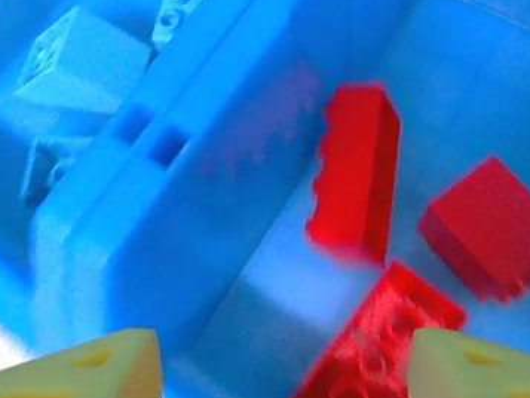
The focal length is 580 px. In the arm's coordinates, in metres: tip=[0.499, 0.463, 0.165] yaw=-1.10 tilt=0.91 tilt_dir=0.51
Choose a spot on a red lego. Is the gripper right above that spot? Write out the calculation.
Red lego: at (489, 227)
Where the gripper would land: (302, 390)
Offset right in the image ≈ 0.067 m
Offset up in the image ≈ 0.051 m
Image right, in the arm's axes = (cos(yaw), sin(yaw)) = (cos(-1.10), sin(-1.10)) = (0.454, -0.891)
Image up, in the arm's axes = (-sin(yaw), cos(yaw)) = (0.891, 0.454)
Move = offset right × image right + offset up × image up = 0.067 × (0.454, -0.891) + 0.051 × (0.891, 0.454) = (0.076, -0.037) m
New position = tip + move = (0.499, 0.463) + (0.076, -0.037) = (0.575, 0.426) m
Length of the move = √(0.076² + (-0.037)²) = 0.085 m
Lined up (within 0.02 m)? 0.085 ≥ 0.02, so no
